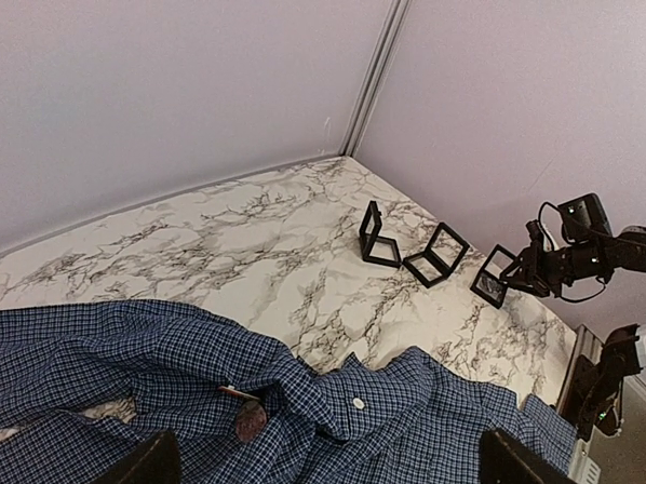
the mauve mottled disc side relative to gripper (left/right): Left.
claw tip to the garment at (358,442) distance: 27.2 cm.
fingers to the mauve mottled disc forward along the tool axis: 16.5 cm.
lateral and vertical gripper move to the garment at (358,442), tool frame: 3.0 cm right, then 21.2 cm down.
